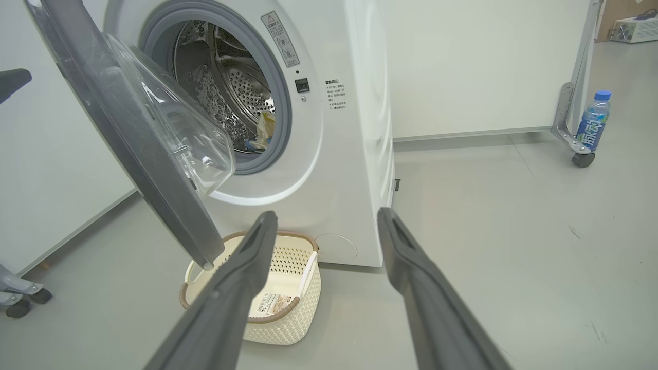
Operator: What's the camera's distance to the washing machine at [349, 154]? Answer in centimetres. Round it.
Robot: 45 cm
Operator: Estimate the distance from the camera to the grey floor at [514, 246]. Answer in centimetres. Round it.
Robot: 60 cm
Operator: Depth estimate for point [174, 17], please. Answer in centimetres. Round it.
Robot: 41 cm
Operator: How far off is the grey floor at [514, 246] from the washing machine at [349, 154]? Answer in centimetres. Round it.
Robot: 49 cm
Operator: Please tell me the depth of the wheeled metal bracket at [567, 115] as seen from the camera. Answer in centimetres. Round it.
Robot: 86 cm
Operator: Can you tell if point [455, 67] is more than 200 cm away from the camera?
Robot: no
